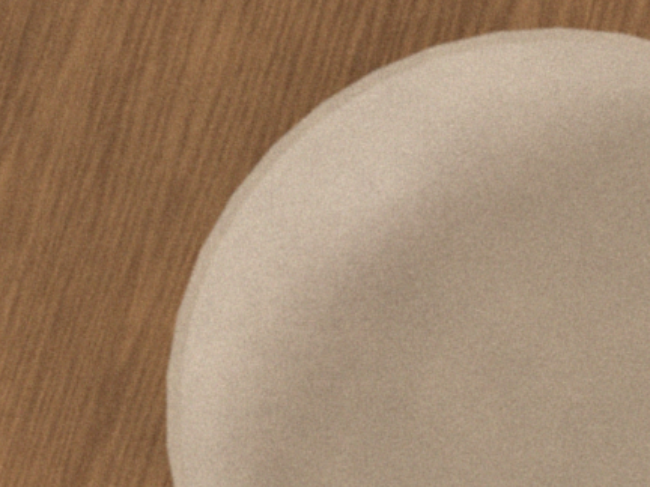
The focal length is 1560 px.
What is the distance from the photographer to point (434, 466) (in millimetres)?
363

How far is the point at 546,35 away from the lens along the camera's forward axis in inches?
13.41

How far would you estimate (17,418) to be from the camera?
383 mm

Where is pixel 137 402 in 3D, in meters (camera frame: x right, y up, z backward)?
(-0.045, -0.038, -0.380)

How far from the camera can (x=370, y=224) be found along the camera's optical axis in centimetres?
36.7

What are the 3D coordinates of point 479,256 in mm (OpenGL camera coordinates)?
(37, -3, -375)

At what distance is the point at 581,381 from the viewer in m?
0.36

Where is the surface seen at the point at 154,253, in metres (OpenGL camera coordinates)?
(-0.042, -0.002, -0.391)

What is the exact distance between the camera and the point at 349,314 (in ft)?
1.21

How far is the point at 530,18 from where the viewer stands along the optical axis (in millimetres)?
396

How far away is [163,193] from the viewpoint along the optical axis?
395mm

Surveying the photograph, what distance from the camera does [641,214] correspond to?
14.42 inches
